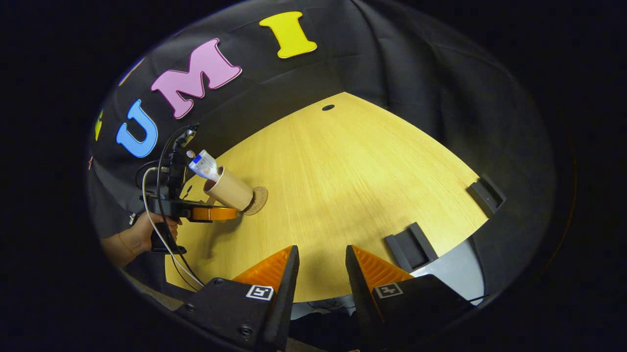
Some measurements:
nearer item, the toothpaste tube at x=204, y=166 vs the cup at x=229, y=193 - The toothpaste tube.
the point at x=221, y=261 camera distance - 12 inches.
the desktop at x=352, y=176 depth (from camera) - 12 inches.
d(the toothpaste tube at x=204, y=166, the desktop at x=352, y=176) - 12 inches.
